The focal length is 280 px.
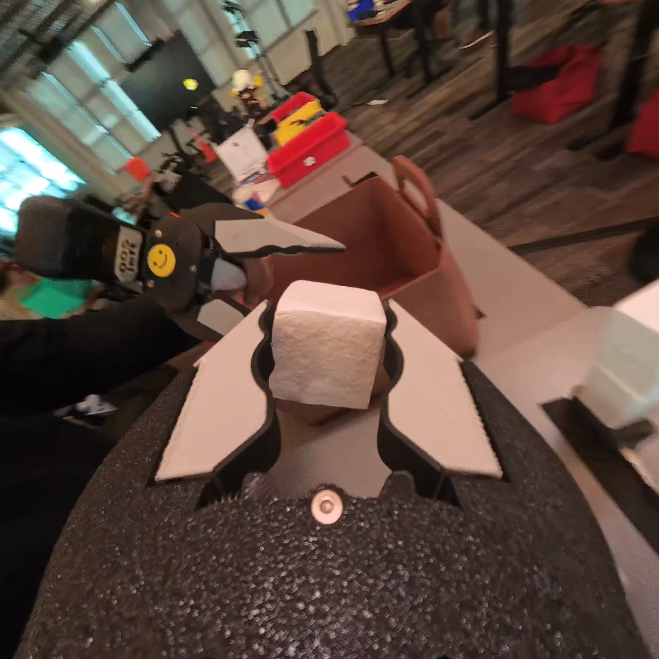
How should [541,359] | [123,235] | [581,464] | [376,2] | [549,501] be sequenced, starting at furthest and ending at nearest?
[376,2], [541,359], [581,464], [123,235], [549,501]

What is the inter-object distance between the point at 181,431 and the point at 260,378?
2.6 cm

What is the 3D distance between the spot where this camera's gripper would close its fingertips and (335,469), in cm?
45.2

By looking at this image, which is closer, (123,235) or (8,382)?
(123,235)

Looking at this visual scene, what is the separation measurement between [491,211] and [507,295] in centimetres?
145.6

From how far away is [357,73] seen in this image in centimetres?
475.1

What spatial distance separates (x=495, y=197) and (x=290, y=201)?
134.4 centimetres

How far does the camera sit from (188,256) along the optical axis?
21.7cm

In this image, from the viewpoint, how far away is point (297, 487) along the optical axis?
0.527 metres

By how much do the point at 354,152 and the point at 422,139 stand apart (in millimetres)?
1760

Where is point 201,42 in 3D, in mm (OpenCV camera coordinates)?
(-2282, -5118, 4934)

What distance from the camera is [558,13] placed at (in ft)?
8.971

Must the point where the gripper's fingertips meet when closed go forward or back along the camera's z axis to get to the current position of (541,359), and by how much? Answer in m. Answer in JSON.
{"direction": "forward", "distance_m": 0.303}

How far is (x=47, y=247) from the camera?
146 mm

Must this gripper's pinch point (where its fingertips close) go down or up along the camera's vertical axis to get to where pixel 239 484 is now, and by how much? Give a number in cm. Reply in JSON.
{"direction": "down", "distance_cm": 5.1}

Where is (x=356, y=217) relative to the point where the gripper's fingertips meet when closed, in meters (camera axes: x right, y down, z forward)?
(0.062, -0.239, 0.470)

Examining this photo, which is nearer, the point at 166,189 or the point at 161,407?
the point at 161,407

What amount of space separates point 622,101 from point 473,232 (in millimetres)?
1788

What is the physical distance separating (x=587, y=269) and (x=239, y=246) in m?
1.656

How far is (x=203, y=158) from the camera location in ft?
15.985

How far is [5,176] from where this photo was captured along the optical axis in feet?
15.604

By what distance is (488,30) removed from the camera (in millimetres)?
3173

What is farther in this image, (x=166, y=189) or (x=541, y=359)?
(x=166, y=189)

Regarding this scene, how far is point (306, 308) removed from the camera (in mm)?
121

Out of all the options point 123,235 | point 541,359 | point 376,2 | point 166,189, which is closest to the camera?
point 123,235

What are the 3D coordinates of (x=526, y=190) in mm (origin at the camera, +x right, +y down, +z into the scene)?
(1204, -850, 1688)

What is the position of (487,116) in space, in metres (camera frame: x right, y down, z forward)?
(1.317, -1.767, 2.298)
